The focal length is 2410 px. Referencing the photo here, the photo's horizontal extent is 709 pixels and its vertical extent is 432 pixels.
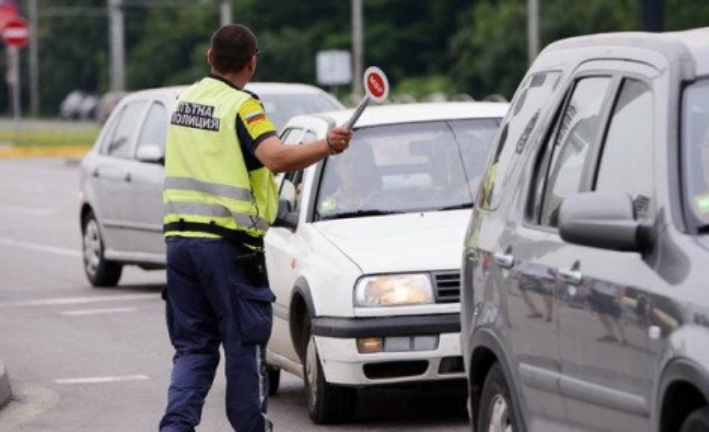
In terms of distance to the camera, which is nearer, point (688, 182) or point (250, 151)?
point (688, 182)

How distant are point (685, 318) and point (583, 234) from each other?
502 millimetres

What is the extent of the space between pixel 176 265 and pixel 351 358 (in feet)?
6.51

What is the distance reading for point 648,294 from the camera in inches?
259

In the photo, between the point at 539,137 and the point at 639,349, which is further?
the point at 539,137

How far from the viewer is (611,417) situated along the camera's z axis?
22.8 ft

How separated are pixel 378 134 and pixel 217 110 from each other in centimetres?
339

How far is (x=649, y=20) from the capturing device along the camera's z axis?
40798 mm

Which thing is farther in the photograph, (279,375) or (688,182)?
(279,375)

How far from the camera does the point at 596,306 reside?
6.96 meters

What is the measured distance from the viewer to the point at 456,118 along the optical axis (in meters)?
13.2

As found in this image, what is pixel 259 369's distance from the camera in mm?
9799

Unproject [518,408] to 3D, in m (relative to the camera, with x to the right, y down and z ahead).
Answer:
(0.53, 0.63, 7.81)

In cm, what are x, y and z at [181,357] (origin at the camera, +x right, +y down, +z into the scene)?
(-70, 57, 979)

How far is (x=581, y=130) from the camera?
763cm

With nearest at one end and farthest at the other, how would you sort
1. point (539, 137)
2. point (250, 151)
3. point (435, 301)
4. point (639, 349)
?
1. point (639, 349)
2. point (539, 137)
3. point (250, 151)
4. point (435, 301)

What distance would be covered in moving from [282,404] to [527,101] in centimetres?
500

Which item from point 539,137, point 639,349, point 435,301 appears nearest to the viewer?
point 639,349

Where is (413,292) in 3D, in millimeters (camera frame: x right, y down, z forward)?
(282, 369, 11587)

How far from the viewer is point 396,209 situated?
12624 mm

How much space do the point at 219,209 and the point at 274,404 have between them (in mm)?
3603

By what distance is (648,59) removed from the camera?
719 centimetres

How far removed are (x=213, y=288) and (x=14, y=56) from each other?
58138 millimetres
